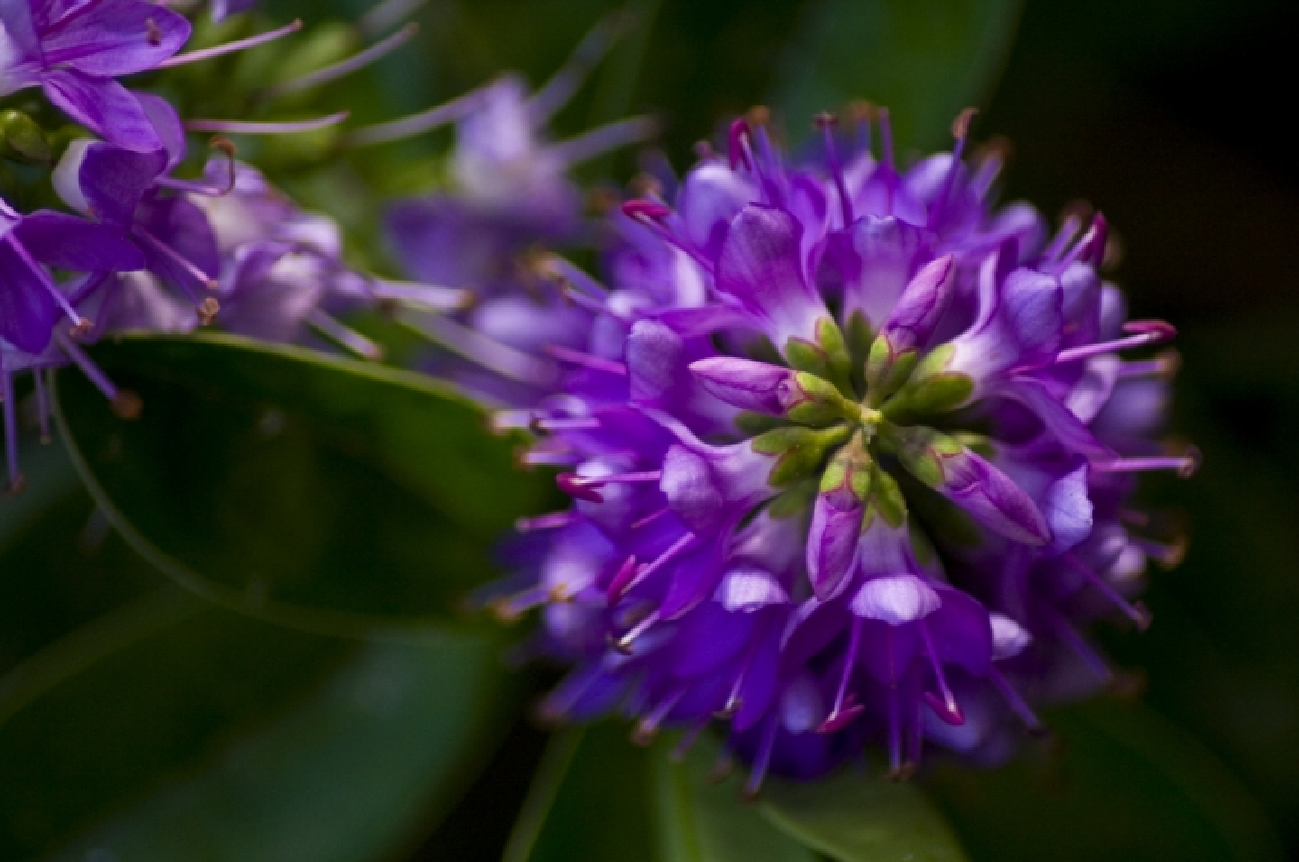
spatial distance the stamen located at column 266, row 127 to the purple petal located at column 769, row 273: 3 centimeters.
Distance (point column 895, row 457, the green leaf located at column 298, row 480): 4 centimeters.
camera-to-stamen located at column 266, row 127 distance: 13 centimeters.
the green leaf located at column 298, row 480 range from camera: 13 centimeters.
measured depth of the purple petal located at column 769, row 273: 12 centimeters.
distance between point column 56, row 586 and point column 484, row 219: 4 centimeters.
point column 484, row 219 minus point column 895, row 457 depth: 3 centimeters.
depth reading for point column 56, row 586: 15 centimeters.
